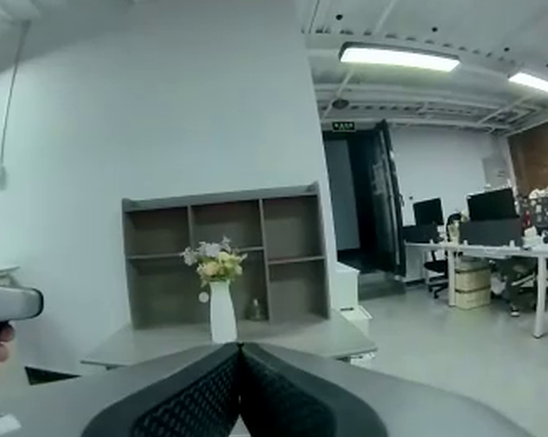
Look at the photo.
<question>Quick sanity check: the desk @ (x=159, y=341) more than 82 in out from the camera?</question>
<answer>no</answer>
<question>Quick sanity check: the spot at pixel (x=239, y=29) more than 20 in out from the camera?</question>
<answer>yes</answer>
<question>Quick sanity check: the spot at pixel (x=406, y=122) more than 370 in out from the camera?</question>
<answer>no</answer>
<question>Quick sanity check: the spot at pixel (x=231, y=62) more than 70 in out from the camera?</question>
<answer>no</answer>
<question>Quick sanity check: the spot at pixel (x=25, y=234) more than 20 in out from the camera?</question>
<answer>yes</answer>
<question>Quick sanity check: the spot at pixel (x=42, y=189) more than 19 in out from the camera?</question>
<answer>yes</answer>
